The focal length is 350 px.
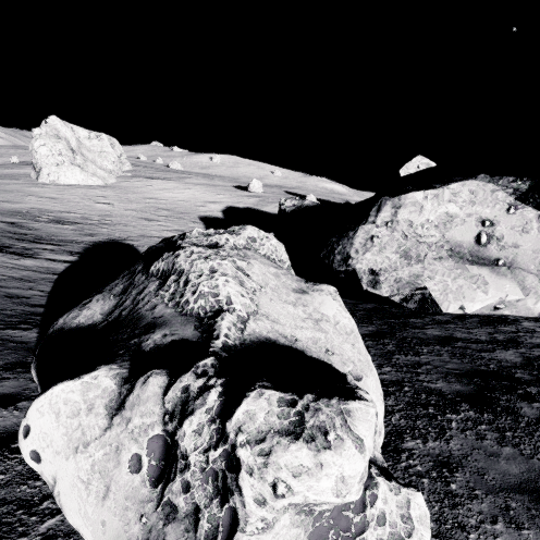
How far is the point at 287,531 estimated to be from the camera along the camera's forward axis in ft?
6.87

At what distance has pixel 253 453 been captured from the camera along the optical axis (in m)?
2.05

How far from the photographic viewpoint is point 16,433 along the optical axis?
163 inches

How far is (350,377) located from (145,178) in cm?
5139

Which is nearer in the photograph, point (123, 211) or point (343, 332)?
point (343, 332)

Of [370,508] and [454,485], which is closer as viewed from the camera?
[370,508]

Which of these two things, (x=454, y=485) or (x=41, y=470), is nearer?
(x=41, y=470)

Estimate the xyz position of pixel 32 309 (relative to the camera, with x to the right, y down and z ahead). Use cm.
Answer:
(-644, 110, 943)

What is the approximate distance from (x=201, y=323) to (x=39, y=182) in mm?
45389

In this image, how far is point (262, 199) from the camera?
44.2 meters

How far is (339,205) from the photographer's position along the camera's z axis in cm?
2299

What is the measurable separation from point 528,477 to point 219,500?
186 inches

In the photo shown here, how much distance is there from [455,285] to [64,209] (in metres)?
30.0

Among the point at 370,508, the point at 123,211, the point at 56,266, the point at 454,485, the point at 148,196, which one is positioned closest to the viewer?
the point at 370,508

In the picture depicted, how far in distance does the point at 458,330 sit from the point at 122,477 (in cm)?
1241

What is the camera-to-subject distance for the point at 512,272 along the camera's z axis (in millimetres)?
12422

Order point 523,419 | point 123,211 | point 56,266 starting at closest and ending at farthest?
point 523,419, point 56,266, point 123,211

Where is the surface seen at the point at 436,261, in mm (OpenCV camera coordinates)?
(6452, -279, 13525)

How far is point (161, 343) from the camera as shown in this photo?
353cm

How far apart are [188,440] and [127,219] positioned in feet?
102

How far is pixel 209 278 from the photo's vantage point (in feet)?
14.1

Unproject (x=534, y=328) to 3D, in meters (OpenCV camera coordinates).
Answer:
(10.25, 2.29, 13.31)

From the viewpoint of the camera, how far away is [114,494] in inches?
103
